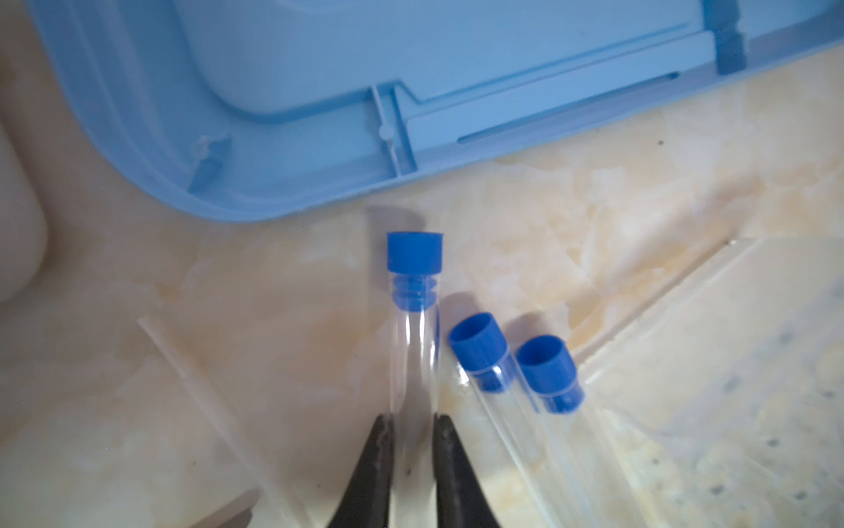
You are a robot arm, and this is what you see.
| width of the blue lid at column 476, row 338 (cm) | 1.5 |
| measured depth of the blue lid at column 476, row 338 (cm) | 8.5 |
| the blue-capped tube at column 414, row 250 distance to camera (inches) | 3.2 |
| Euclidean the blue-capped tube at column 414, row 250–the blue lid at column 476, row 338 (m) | 0.030 |
